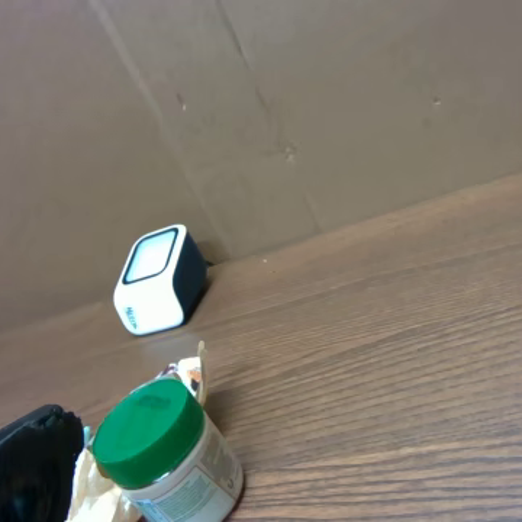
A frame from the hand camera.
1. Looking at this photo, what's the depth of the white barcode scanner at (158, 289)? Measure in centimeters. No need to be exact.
56 centimeters
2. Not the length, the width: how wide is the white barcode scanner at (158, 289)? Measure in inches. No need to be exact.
5 inches
